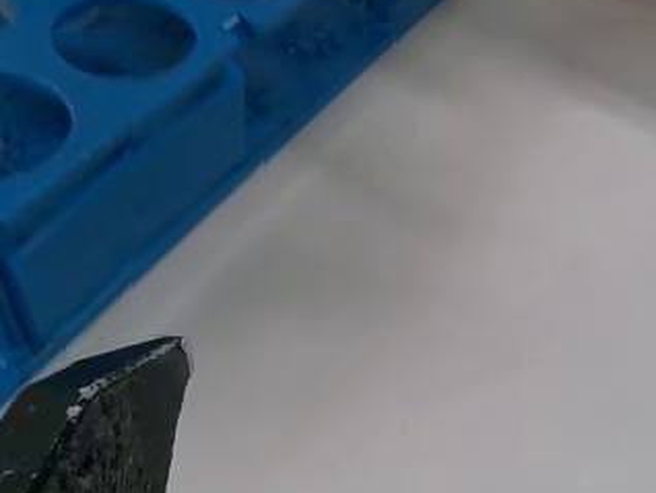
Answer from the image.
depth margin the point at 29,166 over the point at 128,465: 8.5 centimetres.
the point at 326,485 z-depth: 16.3 centimetres.
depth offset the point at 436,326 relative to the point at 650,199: -3.4 centimetres.
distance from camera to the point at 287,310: 19.0 centimetres.
